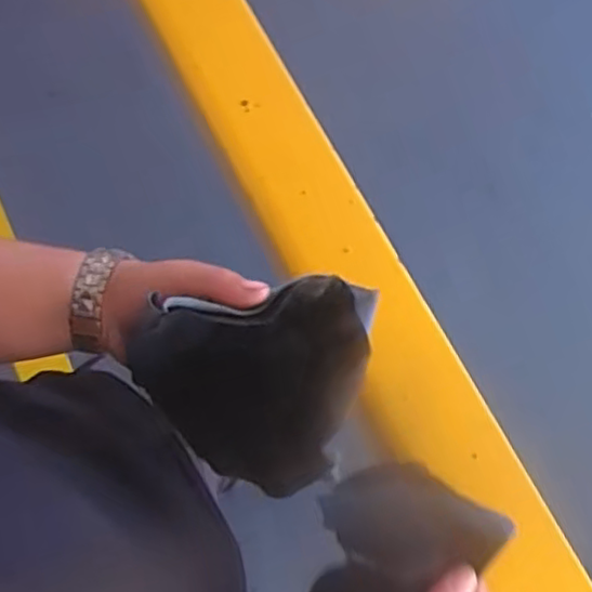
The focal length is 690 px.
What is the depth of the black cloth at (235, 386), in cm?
41.5
